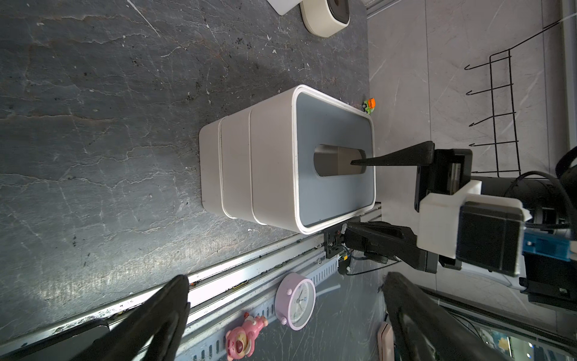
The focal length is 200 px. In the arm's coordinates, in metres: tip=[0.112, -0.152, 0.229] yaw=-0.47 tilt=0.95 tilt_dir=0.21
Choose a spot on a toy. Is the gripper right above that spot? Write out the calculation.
Toy: pixel (241, 337)
Where the gripper would land: (154, 226)
Error right in the picture ≈ 0.105 m
Error up in the picture ≈ -0.158 m
Picture right, in the arm's axes = (cos(yaw), sin(yaw)) = (cos(-0.47), sin(-0.47)) = (0.892, -0.453)
Picture up, in the arm's axes = (-sin(yaw), cos(yaw)) = (0.453, 0.892)
Move = error right × picture right + error up × picture up = 0.105 × (0.892, -0.453) + (-0.158) × (0.453, 0.892) = (0.022, -0.189) m
Target = tip + move = (0.112, -0.152) + (0.022, -0.189) = (0.134, -0.341) m
Distance to move = √(0.022² + (-0.189)²) = 0.190 m
Lined up (within 0.02 m)? 0.190 ≥ 0.02, so no
